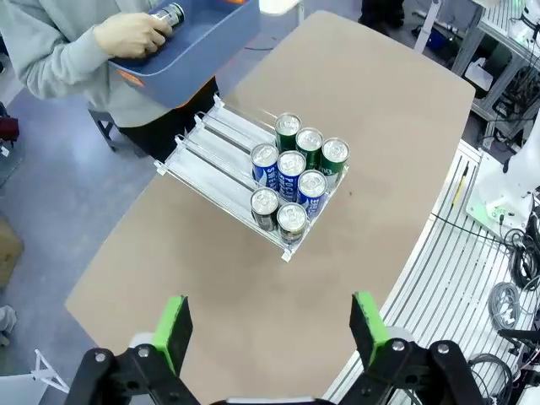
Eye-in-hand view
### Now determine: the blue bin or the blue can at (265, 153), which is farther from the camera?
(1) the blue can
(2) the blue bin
1

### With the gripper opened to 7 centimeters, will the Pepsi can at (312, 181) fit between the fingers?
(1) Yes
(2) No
1

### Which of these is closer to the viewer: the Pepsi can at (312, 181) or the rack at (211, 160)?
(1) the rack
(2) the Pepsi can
2

